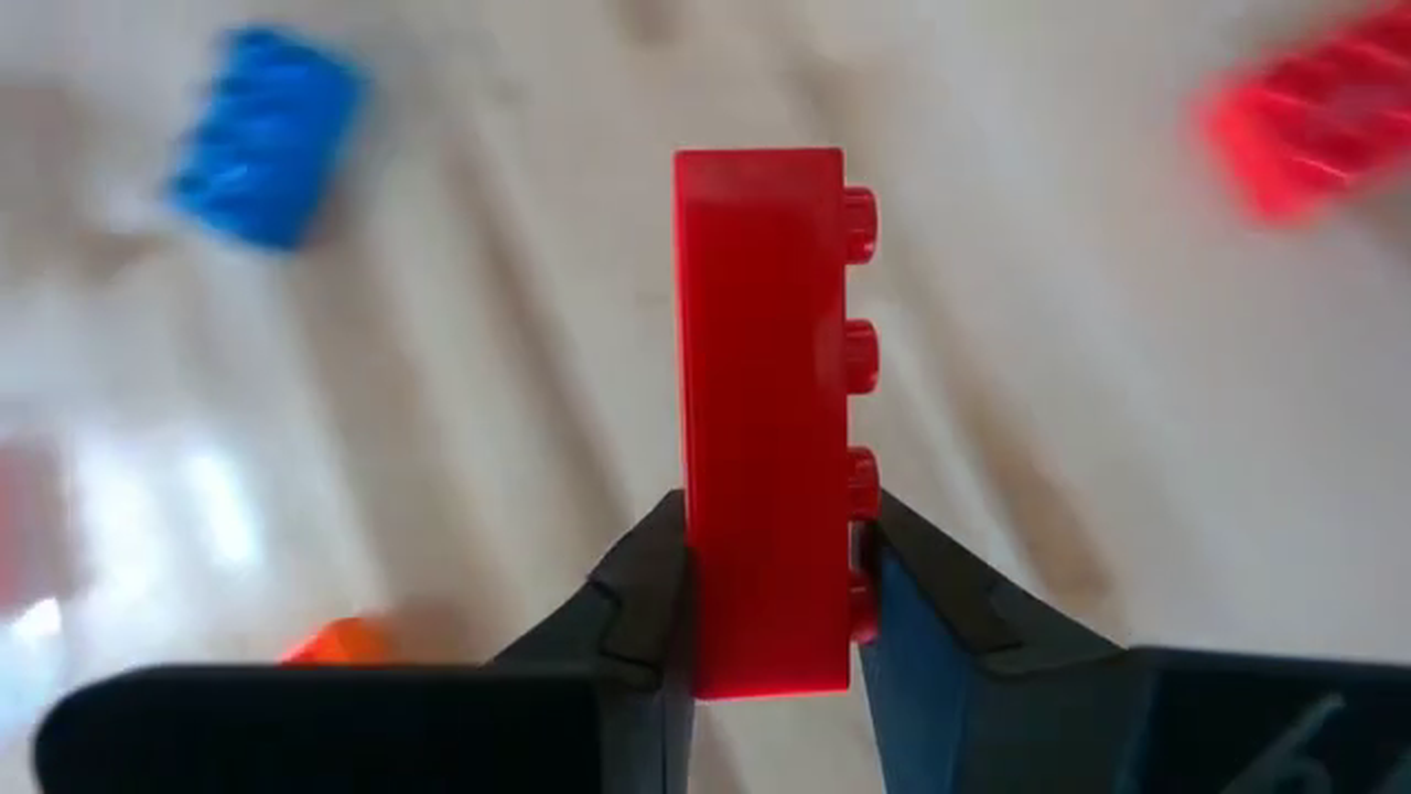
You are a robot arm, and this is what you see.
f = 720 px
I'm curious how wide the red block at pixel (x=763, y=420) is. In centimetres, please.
Approximately 2.0 cm

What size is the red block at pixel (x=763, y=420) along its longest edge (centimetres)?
Approximately 6.5 cm

